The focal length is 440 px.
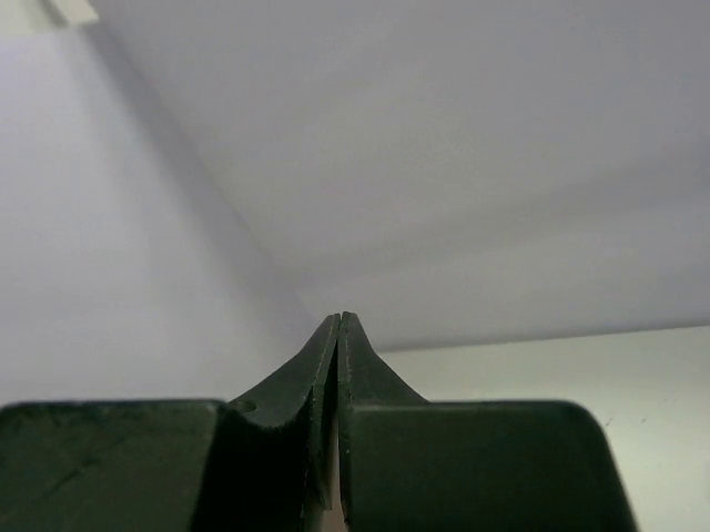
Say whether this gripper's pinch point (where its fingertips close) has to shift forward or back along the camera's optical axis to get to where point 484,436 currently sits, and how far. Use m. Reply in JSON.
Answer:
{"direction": "back", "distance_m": 0.117}

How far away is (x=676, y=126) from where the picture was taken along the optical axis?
1.794ft

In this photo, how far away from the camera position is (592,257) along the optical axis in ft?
2.280

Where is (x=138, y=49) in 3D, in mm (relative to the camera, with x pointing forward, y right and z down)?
(892, -451, -453)

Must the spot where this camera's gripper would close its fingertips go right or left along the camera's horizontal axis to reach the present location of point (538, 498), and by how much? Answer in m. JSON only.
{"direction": "right", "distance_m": 0.018}

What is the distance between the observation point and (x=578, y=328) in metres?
0.784

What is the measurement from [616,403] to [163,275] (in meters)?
0.817

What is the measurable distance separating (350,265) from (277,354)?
10.97 inches

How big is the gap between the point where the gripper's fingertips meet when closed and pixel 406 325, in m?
0.857

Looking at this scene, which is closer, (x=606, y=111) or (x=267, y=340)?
(x=606, y=111)

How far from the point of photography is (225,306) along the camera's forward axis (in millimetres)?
958

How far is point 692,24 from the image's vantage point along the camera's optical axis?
0.487 meters

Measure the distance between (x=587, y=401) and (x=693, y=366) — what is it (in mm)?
151

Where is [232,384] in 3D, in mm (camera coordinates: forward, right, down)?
(934, -266, 245)

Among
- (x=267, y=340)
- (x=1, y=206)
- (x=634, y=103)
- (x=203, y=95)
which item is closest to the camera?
(x=634, y=103)

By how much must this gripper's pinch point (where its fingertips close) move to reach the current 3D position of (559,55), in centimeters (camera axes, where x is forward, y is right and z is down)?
(41.4, 26.8, -29.6)

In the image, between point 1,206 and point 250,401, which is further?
point 1,206

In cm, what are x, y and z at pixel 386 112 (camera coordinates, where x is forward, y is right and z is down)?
(72.1, 4.9, -25.8)

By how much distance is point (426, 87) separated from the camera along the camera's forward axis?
2.185 feet

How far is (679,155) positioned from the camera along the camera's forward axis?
56.2 cm

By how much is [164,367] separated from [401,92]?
0.655 metres

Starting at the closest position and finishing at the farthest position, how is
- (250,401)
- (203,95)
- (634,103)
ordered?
(250,401) → (634,103) → (203,95)

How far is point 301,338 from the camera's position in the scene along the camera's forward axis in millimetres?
1096

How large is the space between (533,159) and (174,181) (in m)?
0.701

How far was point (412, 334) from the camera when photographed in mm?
1001

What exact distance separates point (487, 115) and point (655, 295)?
38.6cm
